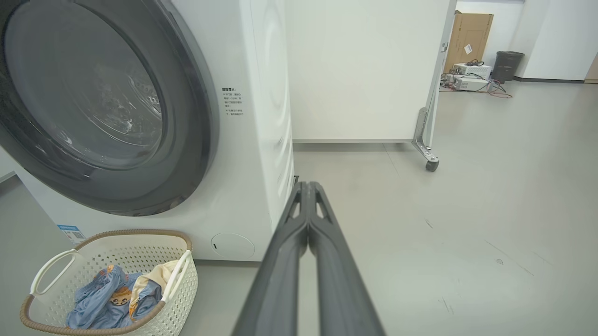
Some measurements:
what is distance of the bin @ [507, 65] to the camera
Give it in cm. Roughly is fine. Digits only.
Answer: 223
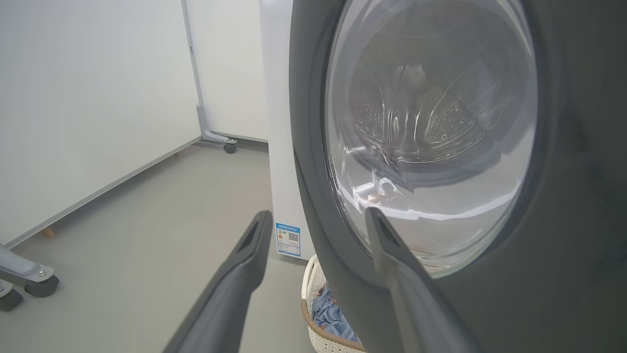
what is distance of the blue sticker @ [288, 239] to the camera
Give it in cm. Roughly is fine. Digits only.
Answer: 62
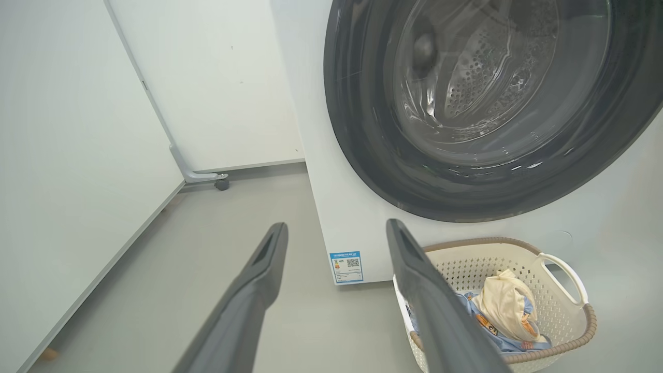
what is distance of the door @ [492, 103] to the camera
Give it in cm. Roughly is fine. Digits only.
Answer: 42
